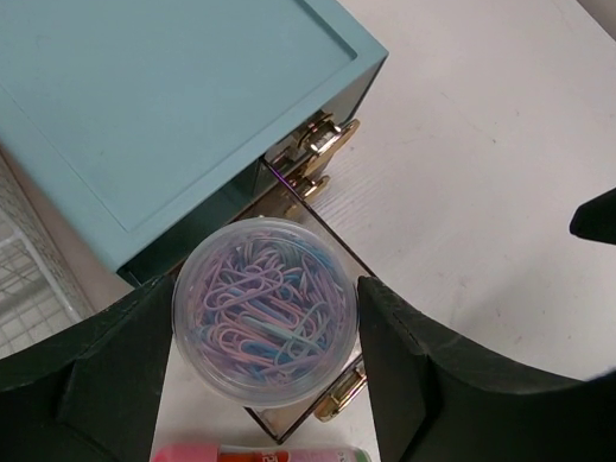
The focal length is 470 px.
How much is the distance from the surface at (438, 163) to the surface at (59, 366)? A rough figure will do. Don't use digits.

three hundred fifty-two millimetres

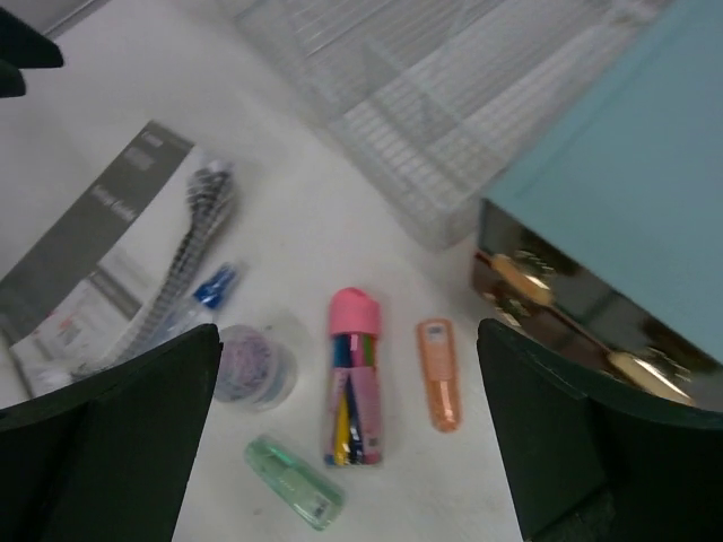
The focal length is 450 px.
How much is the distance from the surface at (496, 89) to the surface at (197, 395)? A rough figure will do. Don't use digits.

four hundred sixteen millimetres

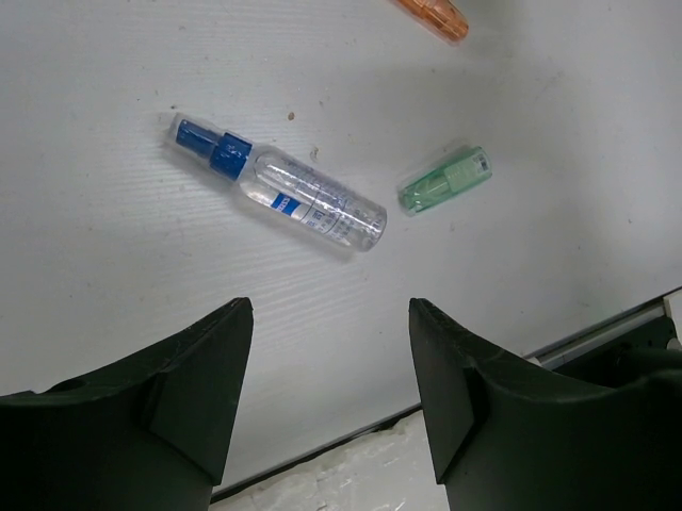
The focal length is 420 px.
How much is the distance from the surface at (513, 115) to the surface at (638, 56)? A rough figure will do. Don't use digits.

two hundred twenty-seven millimetres

